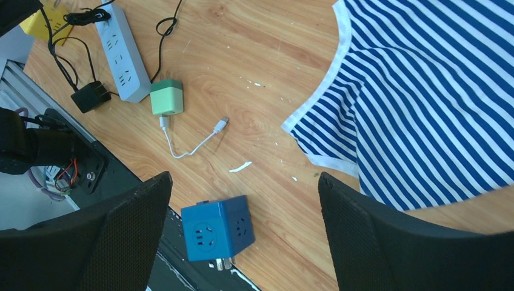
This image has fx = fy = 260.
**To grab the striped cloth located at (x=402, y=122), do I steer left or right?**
right

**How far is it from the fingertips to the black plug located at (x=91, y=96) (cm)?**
38.9

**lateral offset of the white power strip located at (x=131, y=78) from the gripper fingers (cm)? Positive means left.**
17.6

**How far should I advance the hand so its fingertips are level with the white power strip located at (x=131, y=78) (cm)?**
23.7

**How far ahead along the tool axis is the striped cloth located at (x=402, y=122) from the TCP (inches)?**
3.7

